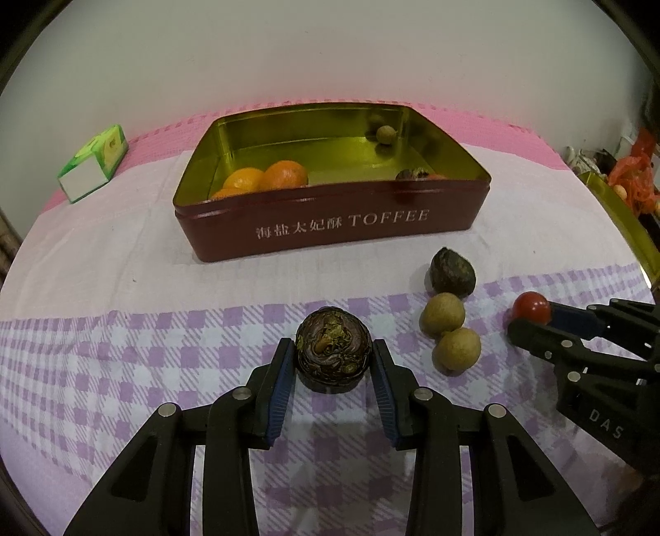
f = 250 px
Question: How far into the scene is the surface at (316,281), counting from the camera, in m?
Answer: roughly 0.162 m

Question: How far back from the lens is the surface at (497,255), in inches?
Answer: roughly 7.1 in

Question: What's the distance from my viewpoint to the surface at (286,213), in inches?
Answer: roughly 5.9 in

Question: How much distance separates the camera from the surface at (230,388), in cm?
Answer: roughly 12.1 cm

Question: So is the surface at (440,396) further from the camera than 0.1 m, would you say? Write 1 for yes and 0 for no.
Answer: 0

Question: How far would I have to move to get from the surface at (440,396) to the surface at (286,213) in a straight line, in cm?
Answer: roughly 12.8 cm

